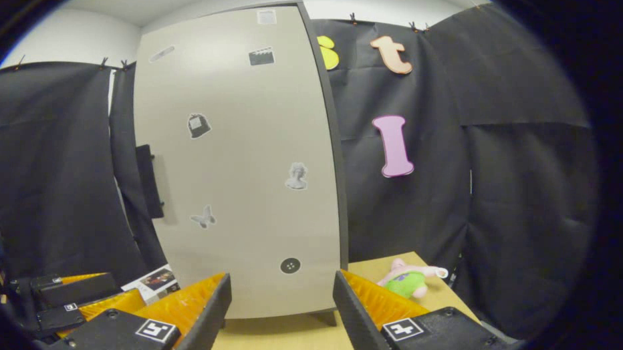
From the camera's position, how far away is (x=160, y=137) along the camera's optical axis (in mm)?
294

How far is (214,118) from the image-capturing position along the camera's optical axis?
311 mm

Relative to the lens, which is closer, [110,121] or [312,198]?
[312,198]

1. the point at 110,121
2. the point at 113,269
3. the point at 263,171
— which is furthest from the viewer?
the point at 110,121

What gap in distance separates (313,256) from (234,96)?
35.1cm

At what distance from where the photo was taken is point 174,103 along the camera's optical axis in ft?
0.96

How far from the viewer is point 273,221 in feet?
1.15

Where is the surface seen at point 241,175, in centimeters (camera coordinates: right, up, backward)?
(-11.2, 0.0, -33.1)

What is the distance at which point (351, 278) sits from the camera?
5.16 inches

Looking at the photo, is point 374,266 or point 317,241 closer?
point 317,241

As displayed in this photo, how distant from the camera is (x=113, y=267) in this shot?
557 mm

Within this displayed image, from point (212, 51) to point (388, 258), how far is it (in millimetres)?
925

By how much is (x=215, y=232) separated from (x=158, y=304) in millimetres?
274

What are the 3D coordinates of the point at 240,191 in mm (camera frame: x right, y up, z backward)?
(-115, -30, -333)

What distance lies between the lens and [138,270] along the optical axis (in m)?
0.70

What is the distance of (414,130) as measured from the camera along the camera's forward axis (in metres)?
0.82

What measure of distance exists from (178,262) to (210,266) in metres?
0.07

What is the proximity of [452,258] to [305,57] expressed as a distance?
1167 millimetres

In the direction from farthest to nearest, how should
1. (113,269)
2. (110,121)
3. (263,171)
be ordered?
(110,121) > (113,269) > (263,171)

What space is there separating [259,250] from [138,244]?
0.88 meters

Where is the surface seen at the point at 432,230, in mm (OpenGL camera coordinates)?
(573, -272, -851)

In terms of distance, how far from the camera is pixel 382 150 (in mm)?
830
